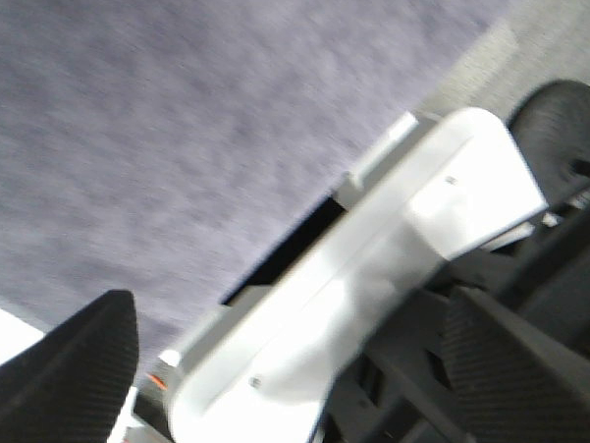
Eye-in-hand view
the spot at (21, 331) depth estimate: 9 inches
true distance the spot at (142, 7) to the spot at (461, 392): 7 inches
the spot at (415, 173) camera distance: 22 inches
